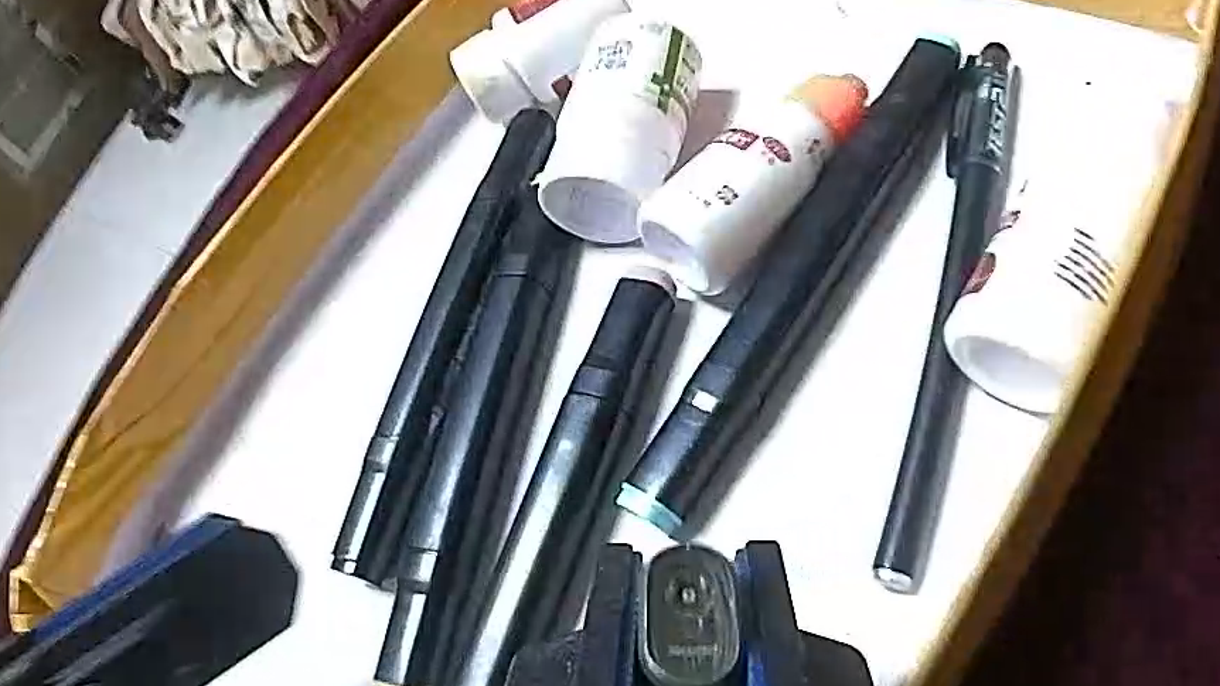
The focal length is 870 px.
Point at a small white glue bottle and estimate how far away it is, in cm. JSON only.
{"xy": [718, 210], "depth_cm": 18.8}
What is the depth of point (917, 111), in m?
0.201
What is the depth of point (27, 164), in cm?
227.0
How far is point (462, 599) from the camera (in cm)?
18.6
